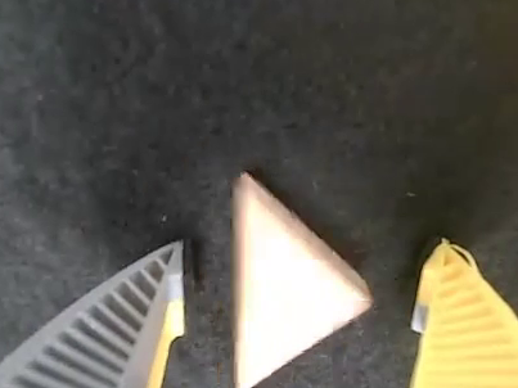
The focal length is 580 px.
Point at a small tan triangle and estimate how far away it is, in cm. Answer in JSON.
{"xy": [288, 299], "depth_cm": 11.0}
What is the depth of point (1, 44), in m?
0.092
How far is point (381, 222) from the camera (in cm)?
11.2
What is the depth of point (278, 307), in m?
0.111
